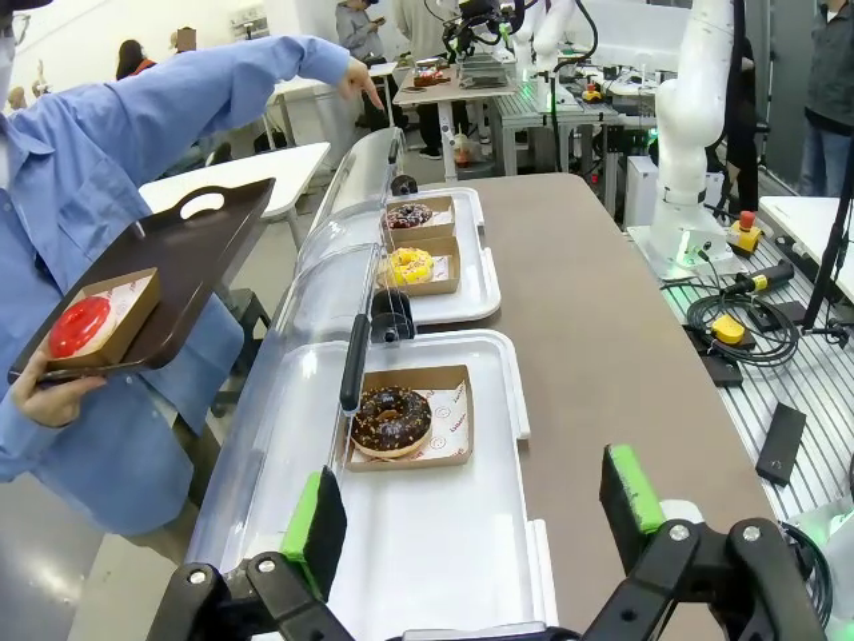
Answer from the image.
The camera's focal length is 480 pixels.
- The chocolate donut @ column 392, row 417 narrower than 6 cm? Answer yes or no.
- no
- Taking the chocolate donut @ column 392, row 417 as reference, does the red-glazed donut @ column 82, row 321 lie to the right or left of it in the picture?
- left
